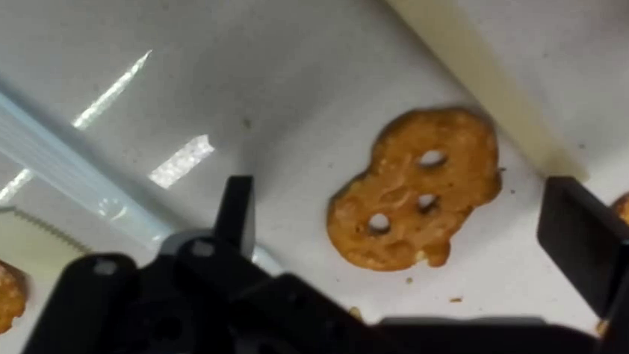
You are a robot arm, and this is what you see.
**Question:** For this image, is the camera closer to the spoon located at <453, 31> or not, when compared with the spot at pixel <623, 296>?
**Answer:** nope

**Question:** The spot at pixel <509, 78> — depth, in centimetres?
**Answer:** approx. 15.3 cm

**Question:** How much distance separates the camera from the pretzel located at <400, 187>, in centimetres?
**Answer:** approx. 16.7 cm

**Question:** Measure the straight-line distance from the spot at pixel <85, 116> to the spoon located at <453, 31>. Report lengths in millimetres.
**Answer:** approx. 104 mm

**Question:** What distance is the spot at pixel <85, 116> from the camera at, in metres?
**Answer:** approx. 0.152 m

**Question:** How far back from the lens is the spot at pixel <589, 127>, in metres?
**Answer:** approx. 0.163 m

